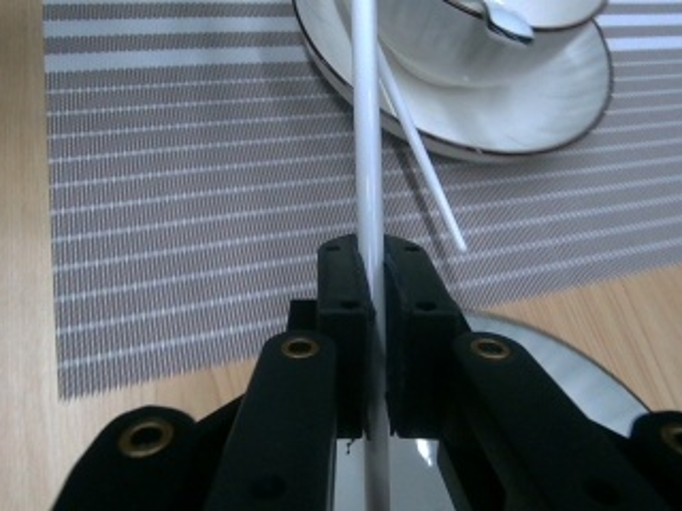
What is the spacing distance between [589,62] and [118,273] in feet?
0.893

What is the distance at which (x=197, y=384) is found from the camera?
172 millimetres

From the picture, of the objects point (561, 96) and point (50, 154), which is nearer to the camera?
point (50, 154)

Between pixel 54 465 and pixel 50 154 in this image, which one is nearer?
pixel 54 465

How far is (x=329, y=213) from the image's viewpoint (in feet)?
0.709

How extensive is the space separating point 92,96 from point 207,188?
0.072m

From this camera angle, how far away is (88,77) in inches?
8.44

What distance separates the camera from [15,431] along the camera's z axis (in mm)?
152

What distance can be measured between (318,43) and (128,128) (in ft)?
0.320

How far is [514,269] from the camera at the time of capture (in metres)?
0.228

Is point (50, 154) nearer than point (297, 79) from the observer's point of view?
Yes

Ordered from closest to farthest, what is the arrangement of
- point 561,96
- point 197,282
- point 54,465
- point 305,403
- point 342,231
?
point 305,403, point 54,465, point 197,282, point 342,231, point 561,96

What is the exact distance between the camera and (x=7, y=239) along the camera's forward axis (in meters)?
0.176

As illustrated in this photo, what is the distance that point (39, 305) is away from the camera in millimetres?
170

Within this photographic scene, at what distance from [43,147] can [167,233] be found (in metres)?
0.067

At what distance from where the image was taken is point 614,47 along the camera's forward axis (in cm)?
32.4

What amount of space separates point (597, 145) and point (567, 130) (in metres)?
0.052

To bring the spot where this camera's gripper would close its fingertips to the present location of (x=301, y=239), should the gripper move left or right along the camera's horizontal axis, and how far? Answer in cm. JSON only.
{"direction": "left", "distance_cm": 2.2}

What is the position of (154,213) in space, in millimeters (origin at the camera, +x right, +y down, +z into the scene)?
(-80, -18, 195)

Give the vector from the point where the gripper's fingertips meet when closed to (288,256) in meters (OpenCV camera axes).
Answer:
(-0.027, -0.006, 0.089)

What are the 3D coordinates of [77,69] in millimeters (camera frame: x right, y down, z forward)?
(-126, -90, 215)

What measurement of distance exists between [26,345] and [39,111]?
0.107m

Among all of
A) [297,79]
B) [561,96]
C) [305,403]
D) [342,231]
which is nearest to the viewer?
[305,403]

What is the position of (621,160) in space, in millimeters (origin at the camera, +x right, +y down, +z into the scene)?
(165, -56, 279)

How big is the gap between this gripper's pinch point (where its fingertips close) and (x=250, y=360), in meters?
0.086

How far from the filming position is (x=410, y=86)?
25.4 cm

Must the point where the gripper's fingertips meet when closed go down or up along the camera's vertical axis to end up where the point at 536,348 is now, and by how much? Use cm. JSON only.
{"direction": "down", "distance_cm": 2.7}
